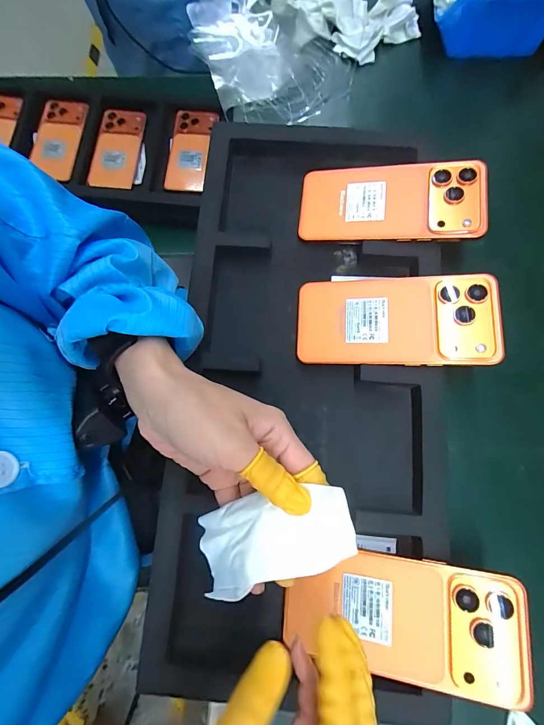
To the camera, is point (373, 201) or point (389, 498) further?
point (373, 201)

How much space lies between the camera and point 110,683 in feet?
2.225

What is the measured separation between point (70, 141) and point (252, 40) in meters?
0.382

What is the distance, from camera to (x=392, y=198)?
0.995 ft

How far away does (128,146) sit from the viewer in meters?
0.581

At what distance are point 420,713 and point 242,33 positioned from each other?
64.2 centimetres

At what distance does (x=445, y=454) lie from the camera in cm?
28.2

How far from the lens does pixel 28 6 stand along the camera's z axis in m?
0.905

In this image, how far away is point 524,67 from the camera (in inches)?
13.92

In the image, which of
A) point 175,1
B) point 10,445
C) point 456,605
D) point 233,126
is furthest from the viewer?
point 175,1

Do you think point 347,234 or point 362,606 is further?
point 347,234

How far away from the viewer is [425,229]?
0.288 m

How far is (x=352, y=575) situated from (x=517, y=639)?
0.352 ft

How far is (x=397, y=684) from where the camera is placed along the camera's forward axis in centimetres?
24.3

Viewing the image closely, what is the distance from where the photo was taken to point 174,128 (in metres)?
0.592

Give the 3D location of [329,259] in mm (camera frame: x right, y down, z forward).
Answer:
(58, -102, 326)

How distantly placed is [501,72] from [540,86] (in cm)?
4.4

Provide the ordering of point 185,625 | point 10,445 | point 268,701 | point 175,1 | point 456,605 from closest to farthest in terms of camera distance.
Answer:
1. point 268,701
2. point 10,445
3. point 456,605
4. point 185,625
5. point 175,1

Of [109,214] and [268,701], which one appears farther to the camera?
[109,214]

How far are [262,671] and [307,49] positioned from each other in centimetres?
53.6

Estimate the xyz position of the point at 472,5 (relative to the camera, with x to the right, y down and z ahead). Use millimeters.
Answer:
(194, -343, 300)

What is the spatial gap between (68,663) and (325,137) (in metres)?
0.490

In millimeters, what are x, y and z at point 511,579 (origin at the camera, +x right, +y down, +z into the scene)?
(163, 146, 231)
